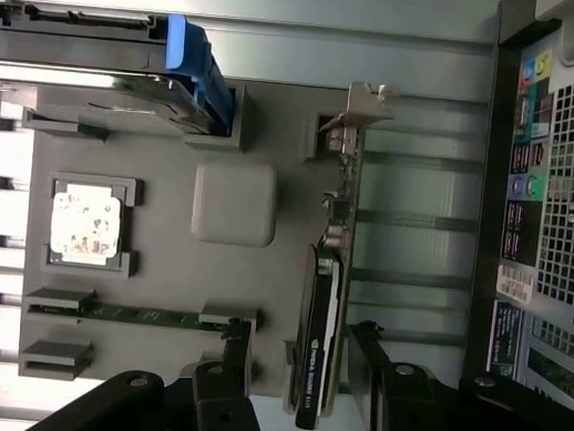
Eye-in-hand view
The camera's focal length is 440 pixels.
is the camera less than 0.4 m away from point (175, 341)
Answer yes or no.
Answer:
Yes.
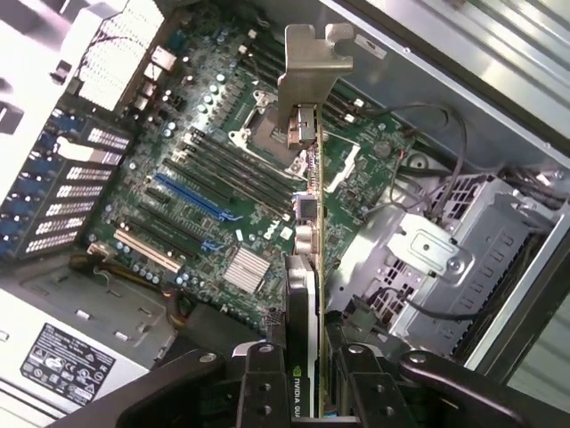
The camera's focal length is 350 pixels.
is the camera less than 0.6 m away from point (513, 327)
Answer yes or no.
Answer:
Yes.
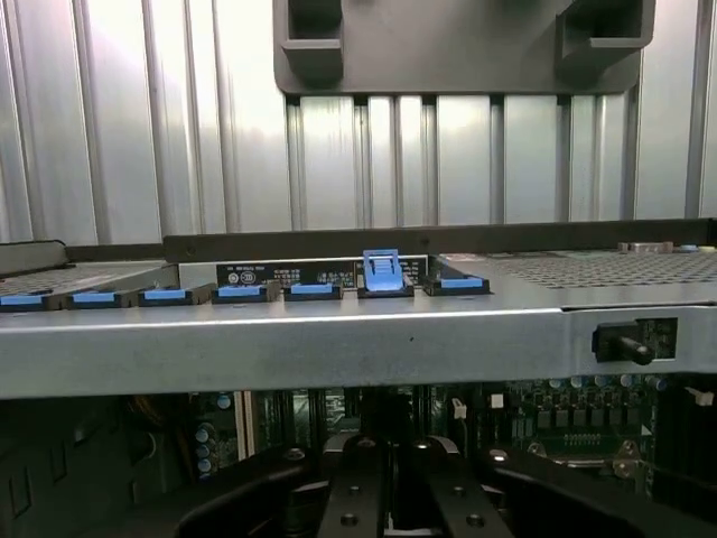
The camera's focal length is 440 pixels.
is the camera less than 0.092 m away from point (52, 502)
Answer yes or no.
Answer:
No.
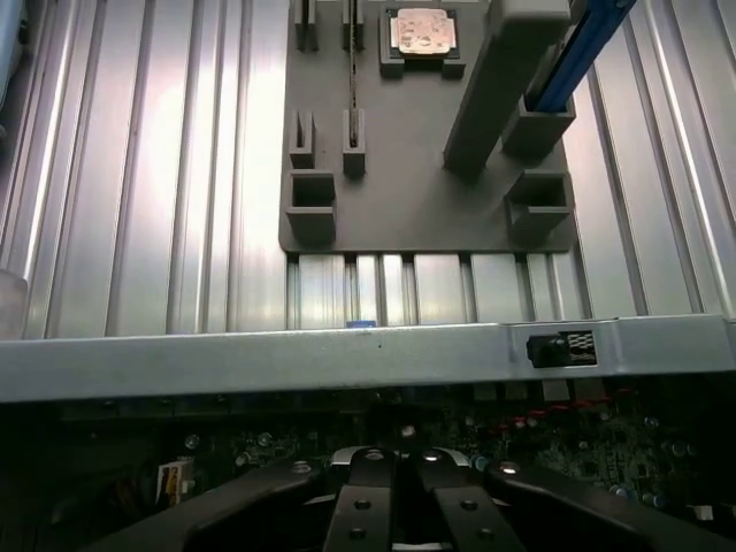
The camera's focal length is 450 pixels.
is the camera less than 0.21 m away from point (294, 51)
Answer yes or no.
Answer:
No.
